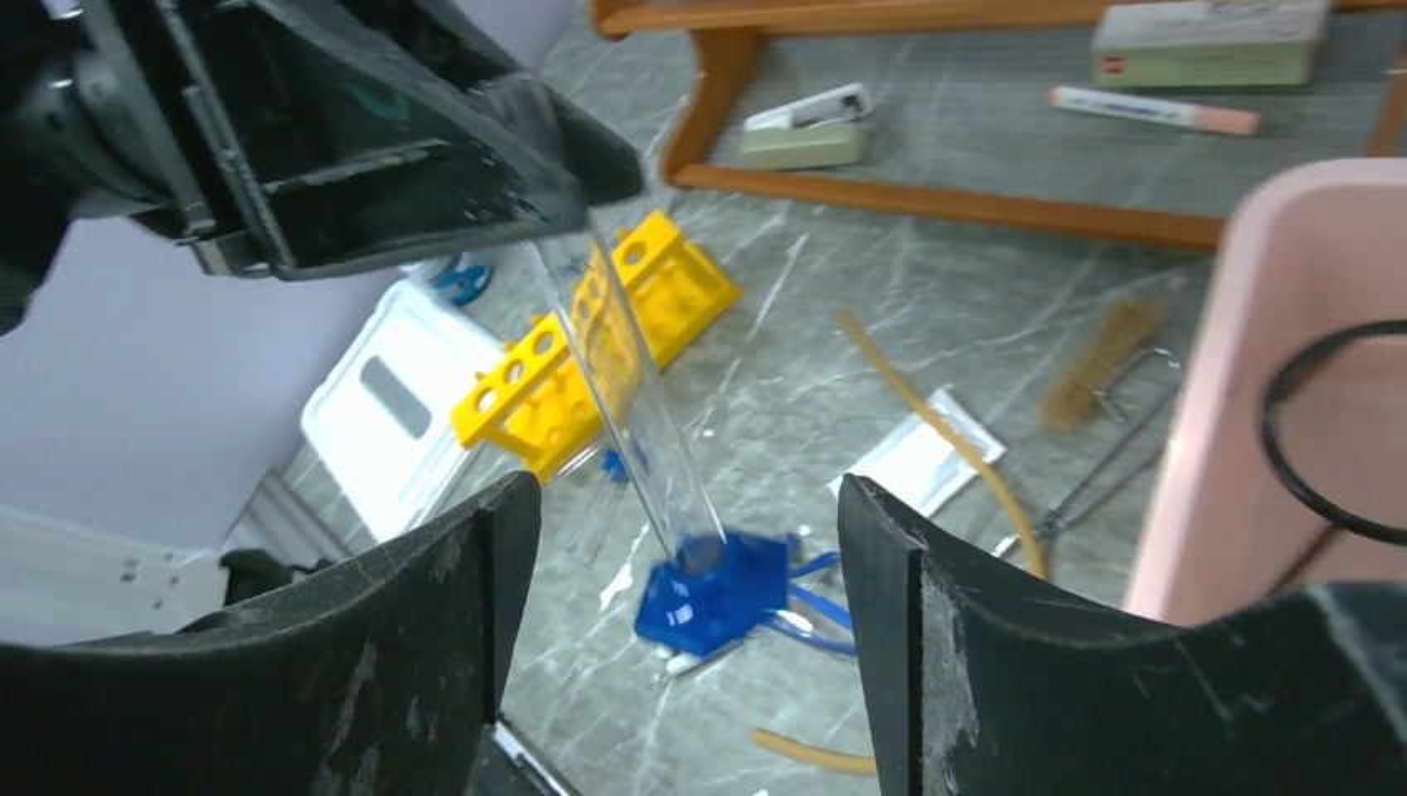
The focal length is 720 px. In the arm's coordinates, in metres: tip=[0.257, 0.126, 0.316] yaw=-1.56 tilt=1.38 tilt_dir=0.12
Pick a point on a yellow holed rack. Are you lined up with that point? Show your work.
Yellow holed rack: pixel (535, 380)
Spot straight below the gripper: (978, 664)
Offset right in the image ≈ -0.269 m
Offset up in the image ≈ 0.204 m
Image right, in the arm's axes = (cos(yaw), sin(yaw)) = (cos(-1.56), sin(-1.56)) = (0.011, -1.000)
Image up, in the arm's axes = (-sin(yaw), cos(yaw)) = (1.000, 0.011)
Move = offset right × image right + offset up × image up = -0.269 × (0.011, -1.000) + 0.204 × (1.000, 0.011) = (0.201, 0.271) m
Target = tip + move = (0.257, 0.126) + (0.201, 0.271) = (0.458, 0.397) m
Length of the move = √(0.201² + 0.271²) = 0.337 m
Lined up (within 0.02 m)? 0.337 ≥ 0.02, so no
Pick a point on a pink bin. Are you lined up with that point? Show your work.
Pink bin: pixel (1311, 264)
Spot straight below the gripper: (978, 664)
Offset right in the image ≈ 0.173 m
Offset up in the image ≈ 0.130 m
Image right, in the arm's axes = (cos(yaw), sin(yaw)) = (cos(-1.56), sin(-1.56)) = (0.011, -1.000)
Image up, in the arm's axes = (-sin(yaw), cos(yaw)) = (1.000, 0.011)
Move = offset right × image right + offset up × image up = 0.173 × (0.011, -1.000) + 0.130 × (1.000, 0.011) = (0.132, -0.172) m
Target = tip + move = (0.257, 0.126) + (0.132, -0.172) = (0.389, -0.046) m
Length of the move = √(0.132² + (-0.172)²) = 0.217 m
Lined up (within 0.02 m)? 0.217 ≥ 0.02, so no
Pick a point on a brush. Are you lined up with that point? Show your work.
Brush: pixel (1130, 322)
Spot straight below the gripper: (978, 664)
Offset right in the image ≈ 0.117 m
Offset up in the image ≈ 0.182 m
Image right, in the arm's axes = (cos(yaw), sin(yaw)) = (cos(-1.56), sin(-1.56)) = (0.011, -1.000)
Image up, in the arm's axes = (-sin(yaw), cos(yaw)) = (1.000, 0.011)
Move = offset right × image right + offset up × image up = 0.117 × (0.011, -1.000) + 0.182 × (1.000, 0.011) = (0.183, -0.115) m
Target = tip + move = (0.257, 0.126) + (0.183, -0.115) = (0.440, 0.011) m
Length of the move = √(0.183² + (-0.115)²) = 0.216 m
Lined up (within 0.02 m)? 0.216 ≥ 0.02, so no
